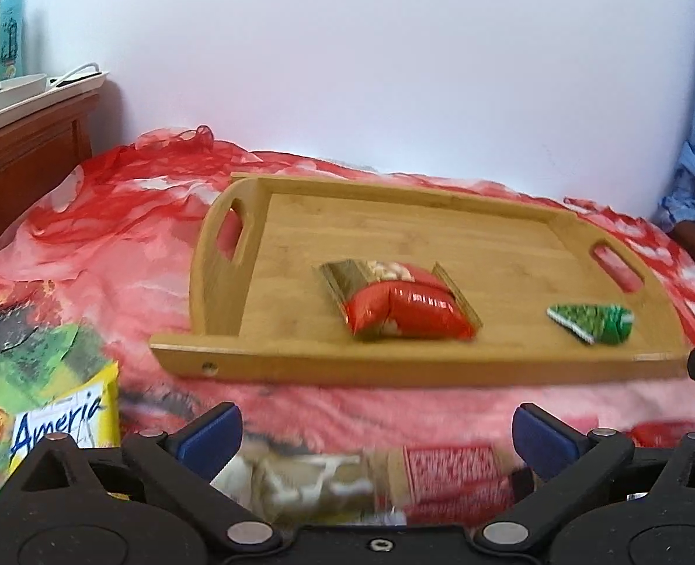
1. Would you say the red blanket at pixel x=109, y=248 or the spot at pixel x=198, y=246 is farther from the camera? Tell me briefly.
The red blanket at pixel x=109, y=248 lies farther out.
2. Farther one, the spot at pixel x=204, y=270 or the wooden tray at pixel x=505, y=260? Tell me briefly.
The farther one is the wooden tray at pixel x=505, y=260.
3. What depth would a depth sensor at the camera report for the spot at pixel x=155, y=143? Tell me briefly.
57.8 cm.
4. From where this photo was taken, how far away is the spot at pixel x=608, y=368? Tell me briefly.
I'd say 23.7 cm.
